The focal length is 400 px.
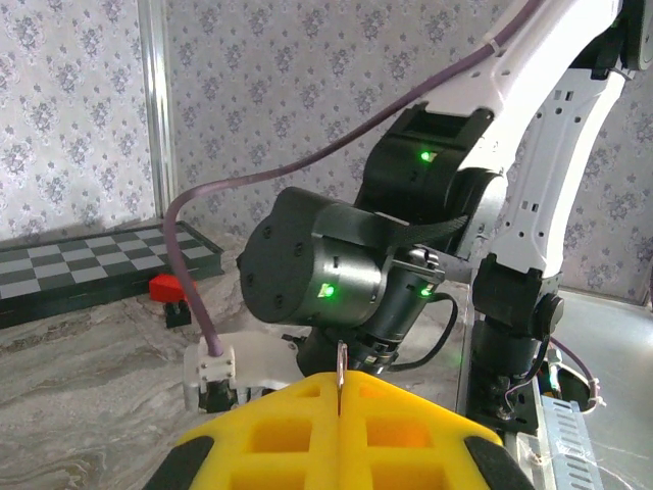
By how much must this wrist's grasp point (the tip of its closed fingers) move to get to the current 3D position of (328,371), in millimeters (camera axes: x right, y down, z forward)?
(-4, 45, 163)

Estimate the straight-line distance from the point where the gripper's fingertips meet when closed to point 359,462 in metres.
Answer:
0.036

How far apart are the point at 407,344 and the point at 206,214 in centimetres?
63.8

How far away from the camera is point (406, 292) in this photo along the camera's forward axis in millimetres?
239

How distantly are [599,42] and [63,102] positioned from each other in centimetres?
81.6

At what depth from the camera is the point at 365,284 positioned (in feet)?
0.685

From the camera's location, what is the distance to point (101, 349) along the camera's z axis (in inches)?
18.62

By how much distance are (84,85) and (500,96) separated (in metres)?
0.791

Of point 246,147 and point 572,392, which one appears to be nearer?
point 572,392

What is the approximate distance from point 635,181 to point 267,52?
0.702 meters

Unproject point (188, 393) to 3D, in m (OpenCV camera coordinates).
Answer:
(-0.084, 0.086, 0.233)

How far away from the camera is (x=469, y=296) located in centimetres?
67.5

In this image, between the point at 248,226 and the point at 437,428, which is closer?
the point at 437,428

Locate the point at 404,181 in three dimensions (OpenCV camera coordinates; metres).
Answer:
(0.044, -0.039, 0.243)

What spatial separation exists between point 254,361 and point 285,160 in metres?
0.658

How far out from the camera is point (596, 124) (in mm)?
360

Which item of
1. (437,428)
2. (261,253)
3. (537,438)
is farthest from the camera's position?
(537,438)

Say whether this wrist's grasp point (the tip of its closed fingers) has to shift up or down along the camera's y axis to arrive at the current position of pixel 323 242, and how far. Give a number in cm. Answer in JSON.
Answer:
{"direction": "up", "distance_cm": 3.7}

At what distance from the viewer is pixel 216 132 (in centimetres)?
89.6

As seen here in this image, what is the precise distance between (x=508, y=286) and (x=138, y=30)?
34.70 inches

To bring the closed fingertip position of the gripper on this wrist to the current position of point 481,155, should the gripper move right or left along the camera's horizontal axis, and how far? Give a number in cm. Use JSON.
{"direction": "right", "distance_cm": 8.7}

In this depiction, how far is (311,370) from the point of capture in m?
0.263

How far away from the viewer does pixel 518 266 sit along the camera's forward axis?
0.408 meters

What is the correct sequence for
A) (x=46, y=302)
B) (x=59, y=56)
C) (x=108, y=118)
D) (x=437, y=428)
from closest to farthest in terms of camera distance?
1. (x=437, y=428)
2. (x=46, y=302)
3. (x=59, y=56)
4. (x=108, y=118)

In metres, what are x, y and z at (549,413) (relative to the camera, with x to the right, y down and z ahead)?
(0.237, 0.183, 0.431)

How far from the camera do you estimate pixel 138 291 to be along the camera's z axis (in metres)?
0.591

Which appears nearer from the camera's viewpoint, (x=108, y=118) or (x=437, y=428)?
(x=437, y=428)
